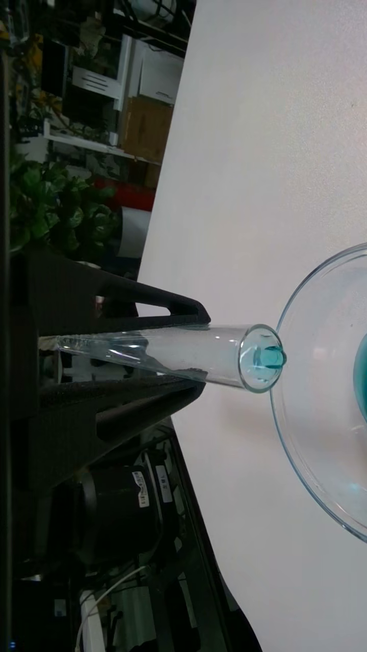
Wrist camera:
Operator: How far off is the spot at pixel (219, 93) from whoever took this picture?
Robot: Approximately 1.0 ft.
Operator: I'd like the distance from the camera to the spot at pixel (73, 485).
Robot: Approximately 1.1 ft.
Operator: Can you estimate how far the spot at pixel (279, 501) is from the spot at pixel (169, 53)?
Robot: Approximately 8.7 ft.
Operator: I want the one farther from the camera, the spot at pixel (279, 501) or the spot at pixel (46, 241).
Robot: The spot at pixel (46, 241).
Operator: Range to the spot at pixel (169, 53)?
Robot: Approximately 6.9 ft.
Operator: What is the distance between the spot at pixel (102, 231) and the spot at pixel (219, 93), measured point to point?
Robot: Approximately 6.5 ft.
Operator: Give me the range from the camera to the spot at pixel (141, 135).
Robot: Approximately 7.0 ft.
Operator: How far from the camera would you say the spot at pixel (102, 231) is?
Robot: Approximately 7.0 ft.
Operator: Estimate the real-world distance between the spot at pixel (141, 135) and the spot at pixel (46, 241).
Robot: Approximately 3.1 ft.
